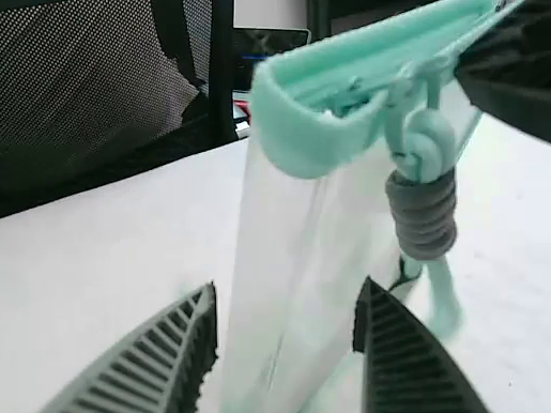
Between pixel (125, 315) and pixel (71, 41), the one that comes first in depth is pixel (125, 315).
Comparing pixel (133, 77) with pixel (201, 243), the nearer to the camera is pixel (201, 243).
The 3D distance between pixel (125, 315) and pixel (13, 49) comes to 41.0 centimeters.
Pixel (13, 49) is at a depth of 56.4 centimeters.
Judging by eye, pixel (431, 363) is 8.7 centimeters from the camera.
